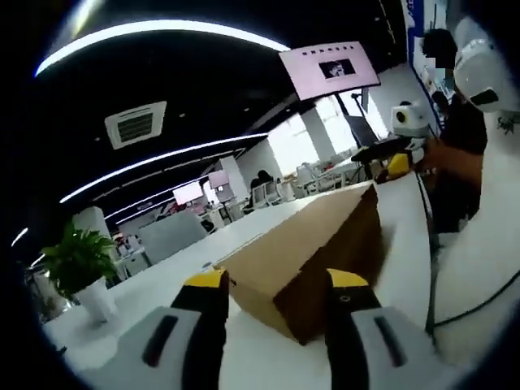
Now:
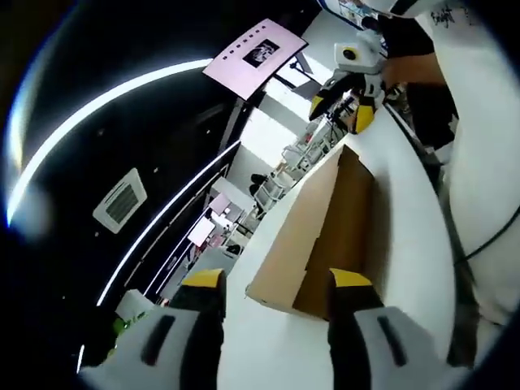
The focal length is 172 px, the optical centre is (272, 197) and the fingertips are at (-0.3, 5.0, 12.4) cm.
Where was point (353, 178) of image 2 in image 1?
[363, 220]
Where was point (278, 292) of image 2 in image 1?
[261, 279]
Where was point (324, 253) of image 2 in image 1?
[320, 264]
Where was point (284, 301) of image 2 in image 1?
[264, 290]
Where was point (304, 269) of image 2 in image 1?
[298, 268]
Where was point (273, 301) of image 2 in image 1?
[250, 285]
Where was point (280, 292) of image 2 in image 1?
[264, 280]
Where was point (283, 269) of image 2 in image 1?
[270, 262]
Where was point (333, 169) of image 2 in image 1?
[353, 199]
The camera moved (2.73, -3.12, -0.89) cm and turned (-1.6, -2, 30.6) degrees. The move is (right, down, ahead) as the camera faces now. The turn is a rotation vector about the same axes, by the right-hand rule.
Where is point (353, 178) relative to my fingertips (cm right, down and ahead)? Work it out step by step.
In image 1: (363, 220)
Lens distortion: too large to triangulate
Depth ≈ 26.6 cm
Right of the camera ≈ 13.6 cm
Down from the camera ≈ -3.2 cm
Offset = (right, down, depth) - fingertips = (13.6, -3.2, 26.6) - (-0.3, 5.0, 12.4) = (13.9, -8.2, 14.2) cm
Would closing now pinch that exact spot? no
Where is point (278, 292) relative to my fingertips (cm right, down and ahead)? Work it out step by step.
In image 1: (261, 279)
Lens distortion: large, but it mostly cancels out here
With the camera's turn undone = (261, 279) rotated by (1.6, 2, -30.6) degrees = (308, 266)
Shift in x = 308 - 278 = 30 px
Pixels from centre = 308 - 272 = 36 px
Depth = (focal length × move right - pixels from centre × move ahead) / shift = (172 × 2.73 - 36 × (-0.89)) / 30 = (469.56 - (-32.04)) / 30 = 501.6 / 30 = 16.7 cm
Right of the camera ≈ 0.6 cm
Down from the camera ≈ 10.5 cm
Offset = (right, down, depth) - fingertips = (0.6, 10.5, 16.7) - (-0.3, 5.0, 12.4) = (0.9, 5.5, 4.3) cm
Would closing now pinch that exact spot? no
